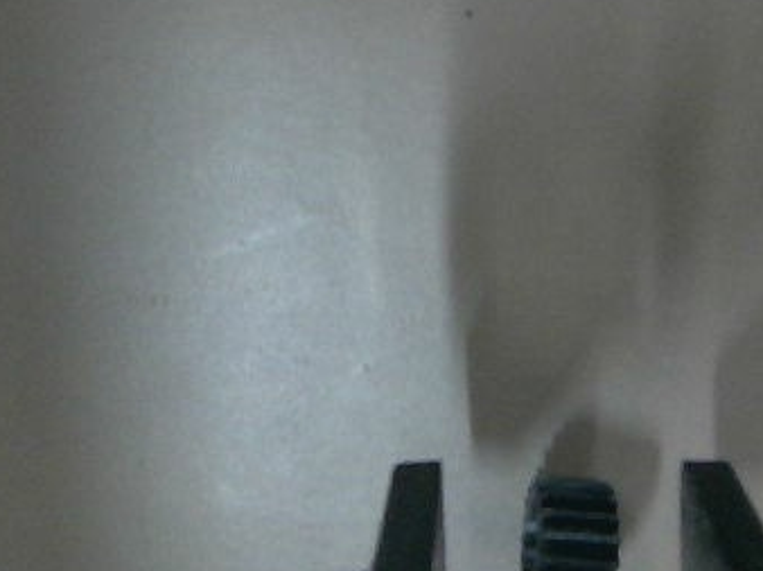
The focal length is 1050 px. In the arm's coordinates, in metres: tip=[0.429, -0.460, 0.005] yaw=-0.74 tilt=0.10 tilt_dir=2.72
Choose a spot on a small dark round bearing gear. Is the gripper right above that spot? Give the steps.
Small dark round bearing gear: pixel (572, 513)
Where the gripper would land: (561, 508)
Gap right in the picture ≈ 0.002 m
Gap up in the picture ≈ -0.001 m
Picture right, in the arm's axes = (cos(yaw), sin(yaw)) = (cos(-0.74), sin(-0.74)) = (0.738, -0.674)
Picture up, in the arm's axes = (-sin(yaw), cos(yaw)) = (0.674, 0.738)
Move = gap right × picture right + gap up × picture up = 0.002 × (0.738, -0.674) + (-0.001) × (0.674, 0.738) = (0.001, -0.002) m
Goal = tip + move = (0.429, -0.460) + (0.001, -0.002) = (0.430, -0.462) m
Length of the move = √(0.001² + (-0.002)²) = 0.002 m
Lined up (within 0.02 m)? 0.002 < 0.02, so yes
